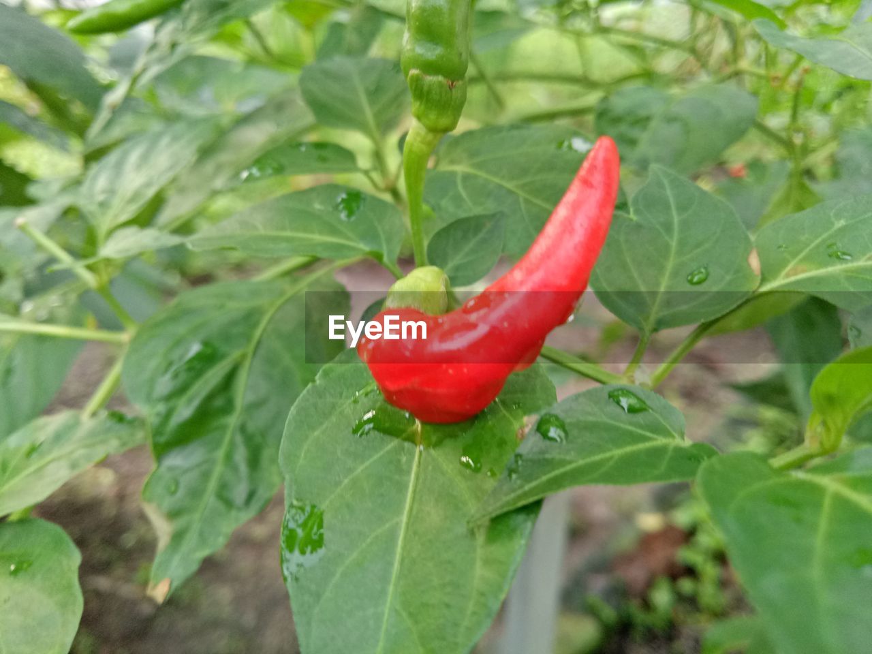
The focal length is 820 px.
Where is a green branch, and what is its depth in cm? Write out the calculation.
Pixel: (580, 366)
Opposite edges: (541, 351), (622, 382)
Size in the image = √((622 − 541)² + (382 − 351)²) = 87 px
Physical size ≈ 1.3 cm
Depth = focal length × physical size ÷ size in the image = 820 × 1.3 ÷ 87 = 12.3 cm
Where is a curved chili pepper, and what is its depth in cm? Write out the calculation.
Pixel: (501, 310)
Opposite edges: (405, 409), (616, 147)
Size in the image = √((616 − 405)² + (409 − 147)²) = 336 px
Physical size ≈ 4.4 cm
Depth = focal length × physical size ÷ size in the image = 820 × 4.4 ÷ 336 = 10.7 cm
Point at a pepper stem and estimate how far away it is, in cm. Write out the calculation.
Pixel: (415, 181)
Opposite edges: (417, 120), (417, 265)
Size in the image = 265 − 120 = 145 px
Physical size ≈ 2.1 cm
Depth = focal length × physical size ÷ size in the image = 820 × 2.1 ÷ 145 = 11.9 cm
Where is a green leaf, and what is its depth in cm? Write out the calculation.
Pixel: (219, 410)
Opposite edges: (161, 598), (253, 284)
Size in the image = √((253 − 161)² + (598 − 284)²) = 327 px
Physical size ≈ 5.8 cm
Depth = focal length × physical size ÷ size in the image = 820 × 5.8 ÷ 327 = 14.5 cm
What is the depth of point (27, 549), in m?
0.126
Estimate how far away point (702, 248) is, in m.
0.121
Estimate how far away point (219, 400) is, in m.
0.145
